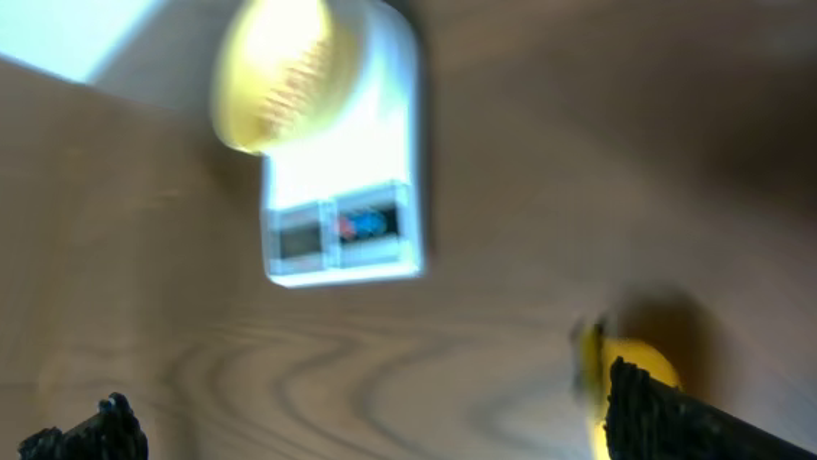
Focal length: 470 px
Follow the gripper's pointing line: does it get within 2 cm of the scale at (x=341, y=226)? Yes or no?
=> no
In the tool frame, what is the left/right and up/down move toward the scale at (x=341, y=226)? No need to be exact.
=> 1 cm left, then 5 cm down
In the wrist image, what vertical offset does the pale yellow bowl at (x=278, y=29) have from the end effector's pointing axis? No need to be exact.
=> 8 cm up
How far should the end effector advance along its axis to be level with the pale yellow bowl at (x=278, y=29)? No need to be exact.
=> 32 cm
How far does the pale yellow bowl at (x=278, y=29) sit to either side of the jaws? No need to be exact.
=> 6 cm left
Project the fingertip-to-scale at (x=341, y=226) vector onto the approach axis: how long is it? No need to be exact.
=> 25 cm
